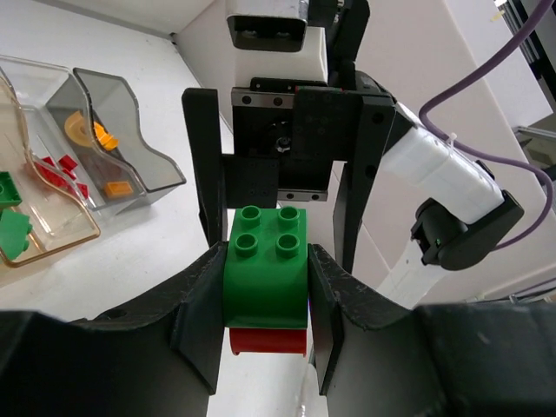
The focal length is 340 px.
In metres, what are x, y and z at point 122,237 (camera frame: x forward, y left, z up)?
(0.396, 0.184, -0.028)

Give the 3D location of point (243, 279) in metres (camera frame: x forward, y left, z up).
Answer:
(0.124, 0.013, -0.024)

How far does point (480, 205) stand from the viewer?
0.399 m

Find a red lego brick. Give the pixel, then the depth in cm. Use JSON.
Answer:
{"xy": [269, 340], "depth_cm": 12.8}

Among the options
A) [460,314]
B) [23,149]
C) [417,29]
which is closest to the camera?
[460,314]

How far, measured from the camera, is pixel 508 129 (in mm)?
755

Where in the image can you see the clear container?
(39, 95)

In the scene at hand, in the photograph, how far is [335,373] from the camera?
0.243 feet

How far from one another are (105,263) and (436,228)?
40.9 centimetres

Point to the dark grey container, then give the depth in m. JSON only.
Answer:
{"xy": [130, 105], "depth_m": 0.439}

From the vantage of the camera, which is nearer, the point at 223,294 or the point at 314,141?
the point at 223,294

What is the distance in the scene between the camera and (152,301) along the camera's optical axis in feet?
0.275

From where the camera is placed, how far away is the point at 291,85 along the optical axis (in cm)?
21.7

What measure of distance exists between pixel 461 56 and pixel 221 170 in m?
0.720

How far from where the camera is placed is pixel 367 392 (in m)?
0.058

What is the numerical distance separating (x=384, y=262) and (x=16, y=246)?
837 mm

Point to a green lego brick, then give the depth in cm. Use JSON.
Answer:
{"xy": [266, 269], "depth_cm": 12.5}

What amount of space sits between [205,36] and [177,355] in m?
0.916

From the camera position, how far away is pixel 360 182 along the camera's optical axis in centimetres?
21.5

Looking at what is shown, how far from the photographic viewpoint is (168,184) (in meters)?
0.447

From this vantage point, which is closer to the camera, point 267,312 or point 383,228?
point 267,312
